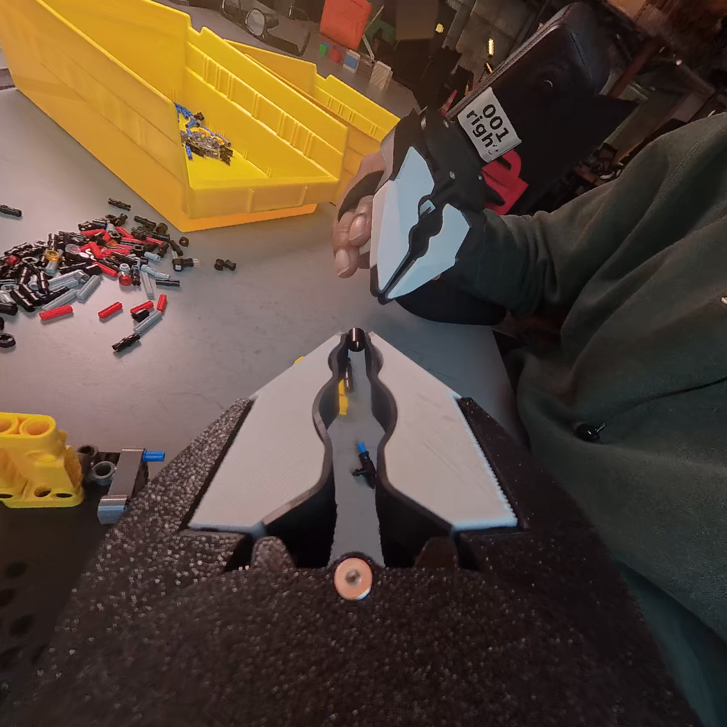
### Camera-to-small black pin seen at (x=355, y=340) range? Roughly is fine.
It's 0.14 meters away.

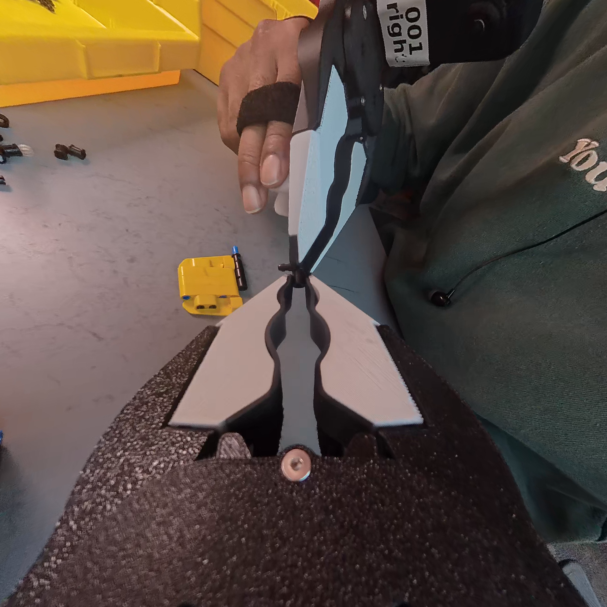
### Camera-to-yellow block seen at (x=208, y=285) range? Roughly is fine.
It's 0.18 meters away.

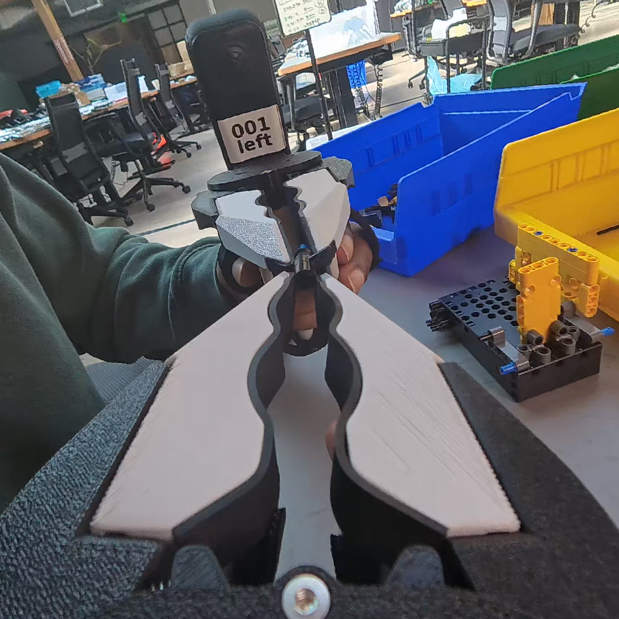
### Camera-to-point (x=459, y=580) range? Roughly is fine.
It's 0.06 meters away.

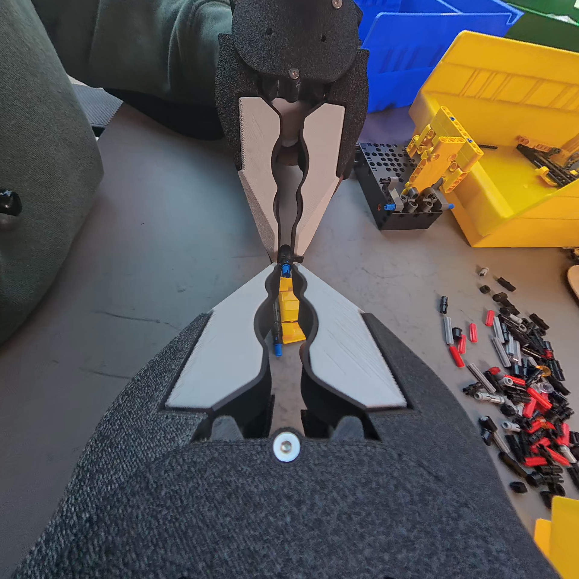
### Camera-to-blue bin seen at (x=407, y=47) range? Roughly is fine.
It's 0.28 meters away.

